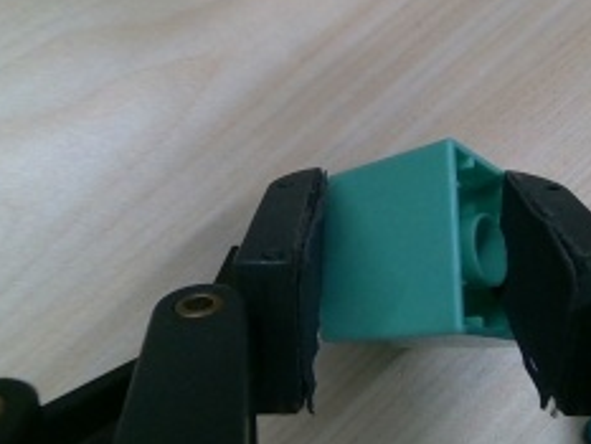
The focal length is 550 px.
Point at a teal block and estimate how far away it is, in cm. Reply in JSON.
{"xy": [414, 247], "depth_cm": 8.9}
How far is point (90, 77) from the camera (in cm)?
13.5
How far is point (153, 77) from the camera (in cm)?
13.7
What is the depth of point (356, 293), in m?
0.094
